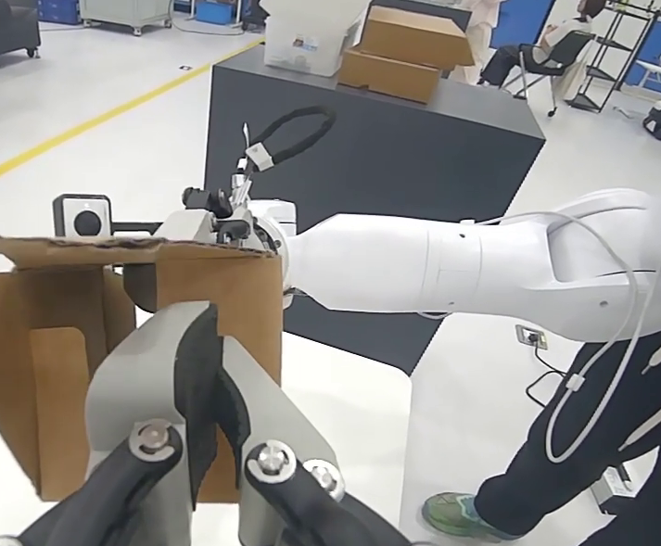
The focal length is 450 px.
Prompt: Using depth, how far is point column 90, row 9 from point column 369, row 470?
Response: 656 cm.

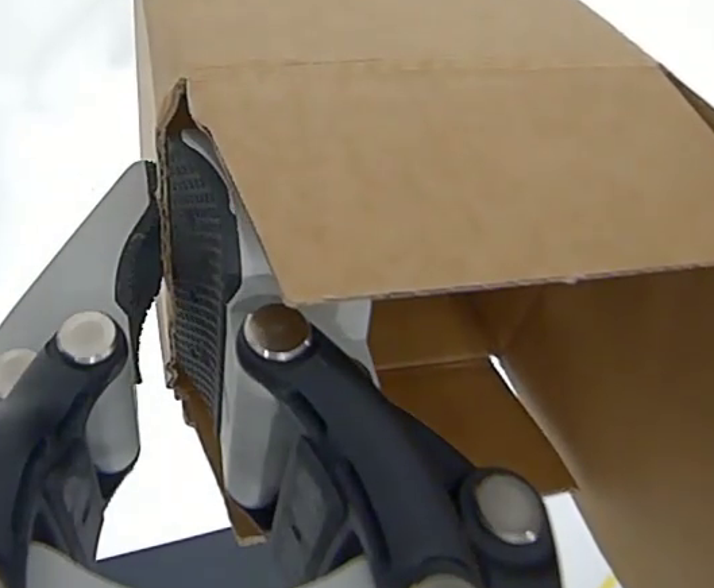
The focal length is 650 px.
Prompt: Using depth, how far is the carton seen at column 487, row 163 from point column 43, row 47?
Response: 22 cm.

